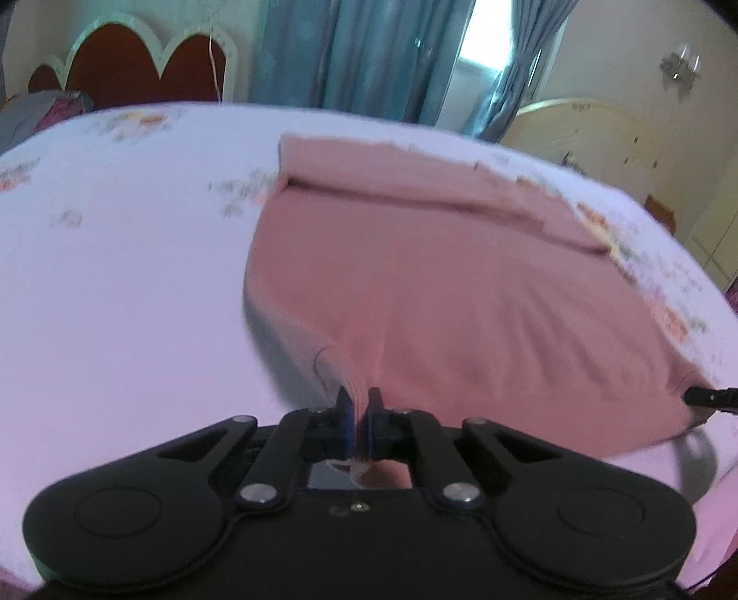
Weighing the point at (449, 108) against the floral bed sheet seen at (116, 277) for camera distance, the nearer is the floral bed sheet seen at (116, 277).
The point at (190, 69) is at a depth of 112.5 cm.
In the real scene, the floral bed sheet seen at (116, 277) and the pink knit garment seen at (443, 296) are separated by 24.9 cm, point to point.
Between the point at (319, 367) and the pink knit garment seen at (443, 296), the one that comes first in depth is the point at (319, 367).
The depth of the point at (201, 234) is 26.1 cm.
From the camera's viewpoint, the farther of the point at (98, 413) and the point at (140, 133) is the point at (140, 133).
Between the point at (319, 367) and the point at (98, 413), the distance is 12.8 cm.
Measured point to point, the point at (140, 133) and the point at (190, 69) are 113.5 cm apart.
